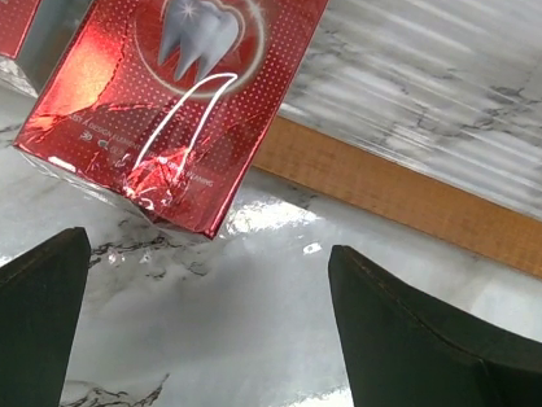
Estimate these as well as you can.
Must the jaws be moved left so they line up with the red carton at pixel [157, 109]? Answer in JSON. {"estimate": true}
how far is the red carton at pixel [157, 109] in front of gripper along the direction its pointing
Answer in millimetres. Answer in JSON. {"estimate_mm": 17}
